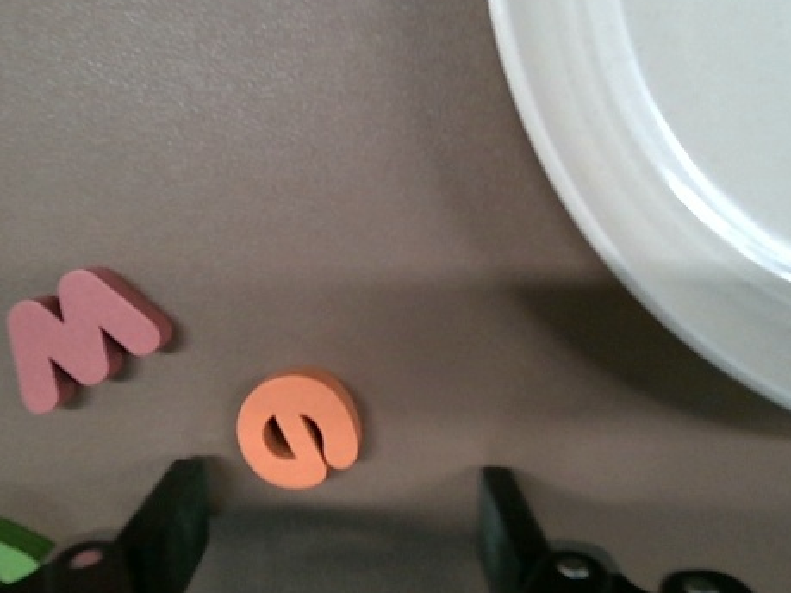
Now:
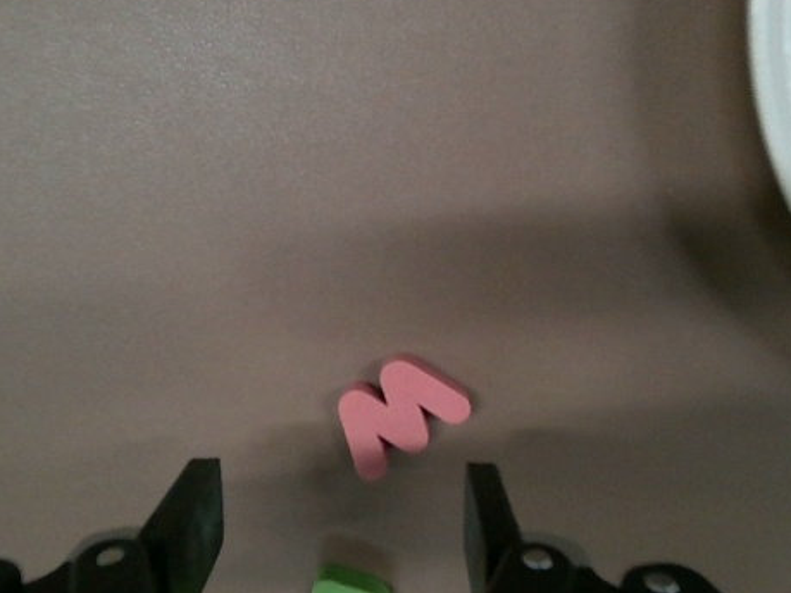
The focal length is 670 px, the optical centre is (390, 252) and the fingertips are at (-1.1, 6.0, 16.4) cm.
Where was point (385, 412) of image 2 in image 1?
[60, 331]
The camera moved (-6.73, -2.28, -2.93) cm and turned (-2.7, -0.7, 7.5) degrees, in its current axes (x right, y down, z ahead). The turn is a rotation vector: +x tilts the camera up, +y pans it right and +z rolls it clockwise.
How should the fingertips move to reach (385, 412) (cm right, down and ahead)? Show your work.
Match in image 1: (60, 331)
Lens distortion: small
Without the rotation = (60, 331) rotated by (2.7, 0.7, -7.5) degrees = (83, 340)
Shift in x = 83 - 385 = -302 px
Pixels from centre = 83 - 390 = -307 px
Depth = (focal length * move right - pixels from centre * move ahead) / shift = (670 * (-6.73) - (-307) * (-2.93)) / (-302) = (-4509.1 - 899.51) / (-302) = -5408.61 / (-302) = 17.9 cm
Right of the camera = (x - centre x) * depth / focal length = (385 - 390) * 17.9 / 670 = -0.1 cm
Down from the camera = (y - centre y) * depth / focal length = (412 - 252) * 17.9 / 670 = 4.3 cm
From the fingertips = (right, down, depth) - fingertips = (-0.1, 4.3, 17.9) - (-1.1, 6.0, 16.4) = (1.0, -1.7, 1.5) cm
Between the fingers? no
